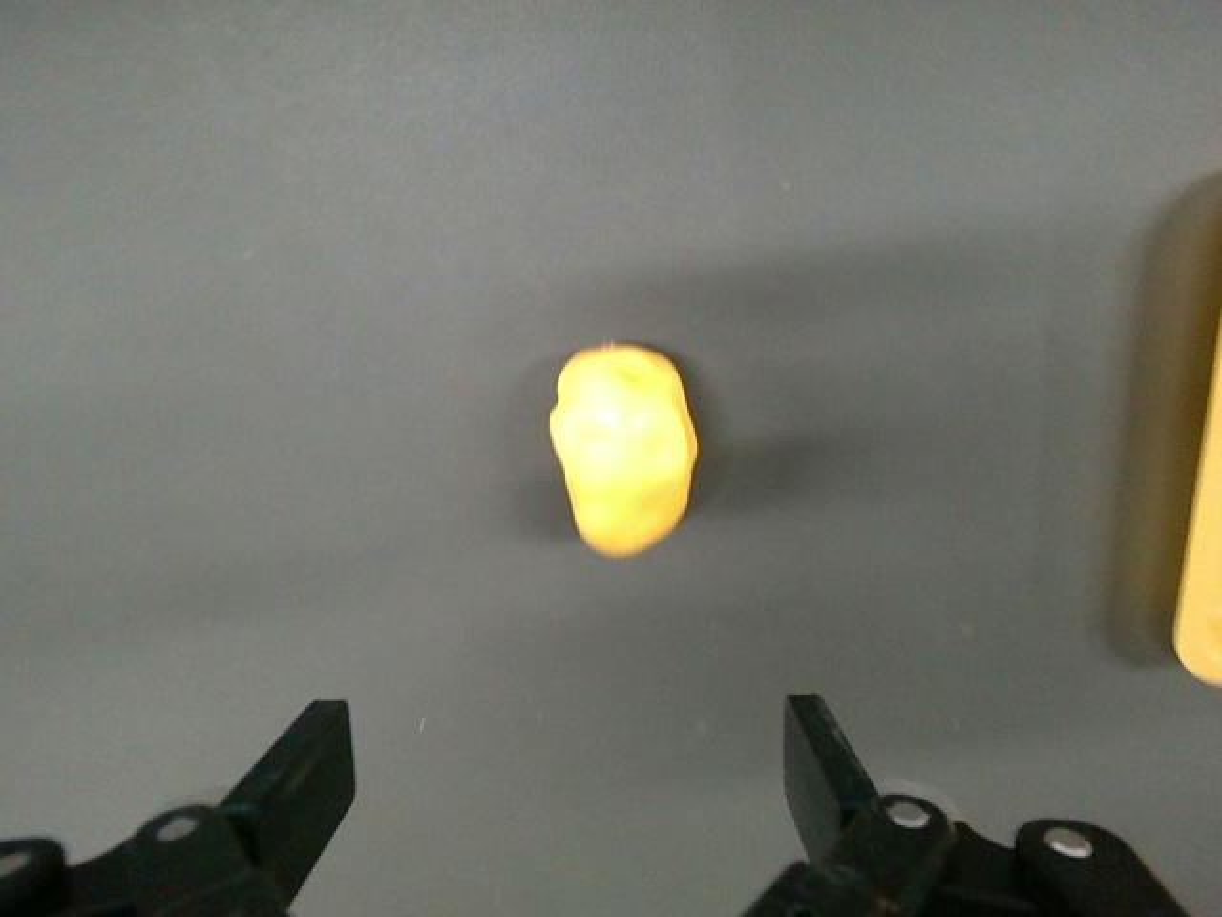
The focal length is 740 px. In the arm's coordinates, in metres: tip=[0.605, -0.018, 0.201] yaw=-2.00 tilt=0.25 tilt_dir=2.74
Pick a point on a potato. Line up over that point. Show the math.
Potato: pixel (623, 447)
Going straight down, the gripper lands at: (588, 489)
Error right in the image ≈ 0.015 m
Error up in the image ≈ 0.018 m
Image right, in the arm's axes = (cos(yaw), sin(yaw)) = (cos(-2.00), sin(-2.00)) = (-0.416, -0.909)
Image up, in the arm's axes = (-sin(yaw), cos(yaw)) = (0.909, -0.416)
Move = error right * image right + error up * image up = 0.015 * (-0.416, -0.909) + 0.018 * (0.909, -0.416) = (0.010, -0.021) m
New position = tip + move = (0.605, -0.018) + (0.010, -0.021) = (0.615, -0.039) m
Length of the move = sqrt(0.010^2 + (-0.021)^2) = 0.023 m
Lined up to begin with (within 0.02 m)? 0.023 >= 0.02, so no
